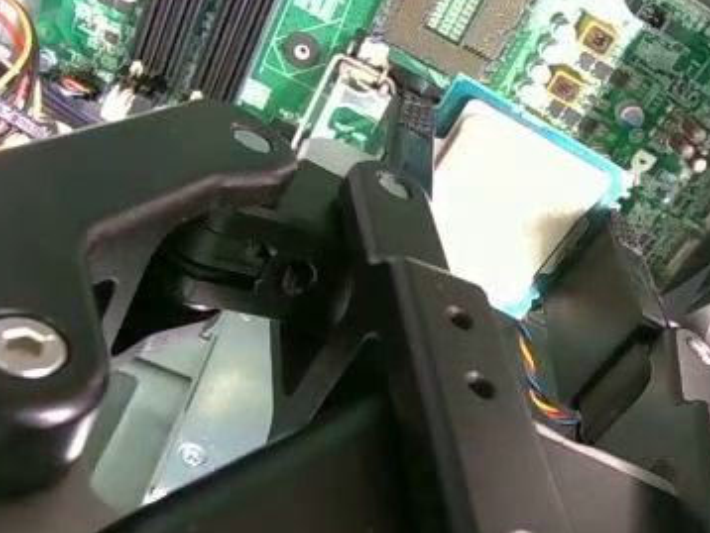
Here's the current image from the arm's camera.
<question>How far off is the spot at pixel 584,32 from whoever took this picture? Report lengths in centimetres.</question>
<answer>25.4 centimetres</answer>
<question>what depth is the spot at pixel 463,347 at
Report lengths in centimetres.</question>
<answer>8.6 centimetres</answer>
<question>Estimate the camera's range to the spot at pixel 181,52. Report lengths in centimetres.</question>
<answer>26.7 centimetres</answer>
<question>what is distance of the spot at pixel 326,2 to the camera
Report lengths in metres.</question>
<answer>0.259 metres</answer>
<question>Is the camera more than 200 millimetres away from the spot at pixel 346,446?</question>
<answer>No</answer>
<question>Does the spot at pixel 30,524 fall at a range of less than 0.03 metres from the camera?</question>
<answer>No</answer>
